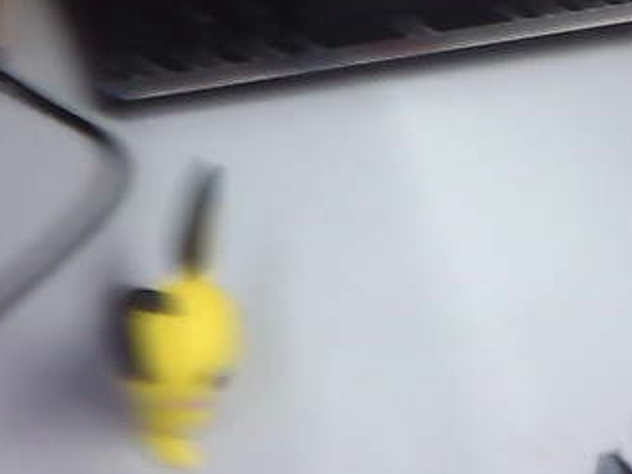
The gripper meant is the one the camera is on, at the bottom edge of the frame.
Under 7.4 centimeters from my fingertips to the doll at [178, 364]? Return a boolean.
false
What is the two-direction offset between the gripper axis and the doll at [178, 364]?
left 3.1 centimeters / down 7.7 centimeters
